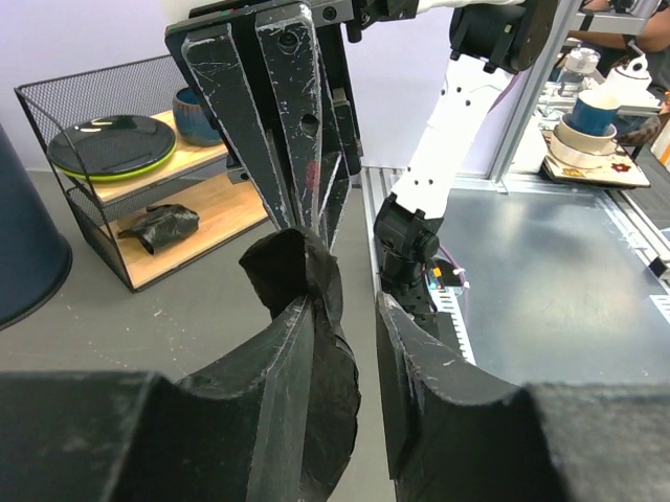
**Is the width of the blue mug at (597, 107) above 4.5 cm? Yes or no?**
Yes

**How far from the camera would you say the blue mug at (597, 107) is? Tell me briefly.**
Depth: 83.0 cm.

**What depth does the camera see the trash bin at? Tell me briefly.**
About 54.5 cm from the camera.

